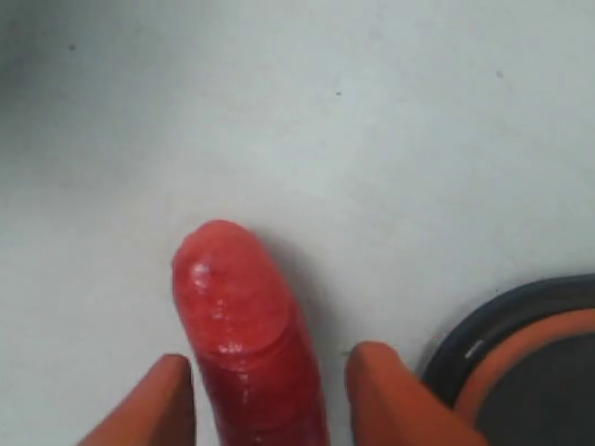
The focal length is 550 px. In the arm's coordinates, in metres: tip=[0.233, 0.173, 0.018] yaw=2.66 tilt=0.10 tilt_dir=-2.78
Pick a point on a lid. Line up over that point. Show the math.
Lid: at (551, 410)
Going straight down, the gripper lands at: (277, 394)
Gap right in the image: about 0.086 m
Gap up in the image: about -0.027 m
Image right, in the arm's axes = (cos(yaw), sin(yaw)) = (cos(2.66), sin(2.66)) = (-0.886, 0.463)
Image up, in the arm's axes = (-sin(yaw), cos(yaw)) = (-0.463, -0.886)
Move = gap right * image right + gap up * image up = 0.086 * (-0.886, 0.463) + (-0.027) * (-0.463, -0.886) = (-0.064, 0.064) m
Goal = tip + move = (0.233, 0.173) + (-0.064, 0.064) = (0.169, 0.237) m
Distance to move = sqrt((-0.064)^2 + 0.064^2) = 0.091 m
Lined up before the move (within 0.02 m)? 0.091 >= 0.02, so no
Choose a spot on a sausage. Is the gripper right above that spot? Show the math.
Sausage: at (234, 301)
Going straight down, the gripper lands at: (277, 394)
Gap right in the image: about -0.009 m
Gap up in the image: about 0.020 m
Image right, in the arm's axes = (cos(yaw), sin(yaw)) = (cos(2.66), sin(2.66)) = (-0.886, 0.463)
Image up, in the arm's axes = (-sin(yaw), cos(yaw)) = (-0.463, -0.886)
Move = gap right * image right + gap up * image up = -0.009 * (-0.886, 0.463) + 0.020 * (-0.463, -0.886) = (-0.001, -0.022) m
Goal = tip + move = (0.233, 0.173) + (-0.001, -0.022) = (0.232, 0.151) m
Distance to move = sqrt((-0.001)^2 + (-0.022)^2) = 0.022 m
Lined up (within 0.02 m)? 0.022 >= 0.02, so no
